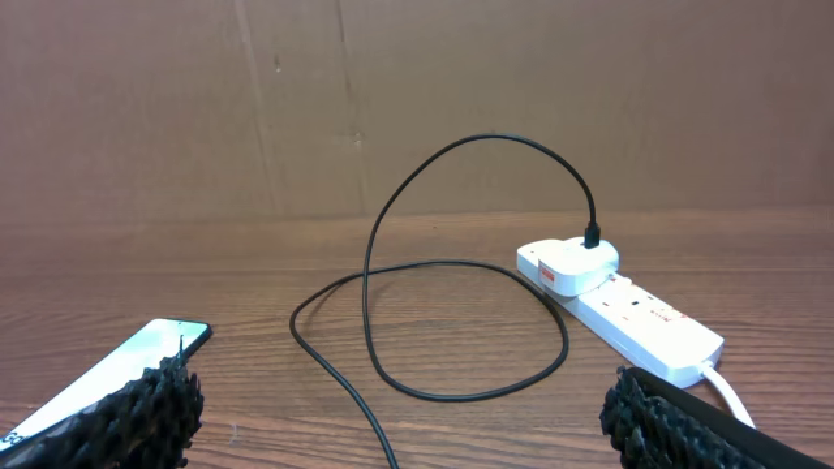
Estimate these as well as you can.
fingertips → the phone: 39.8 cm
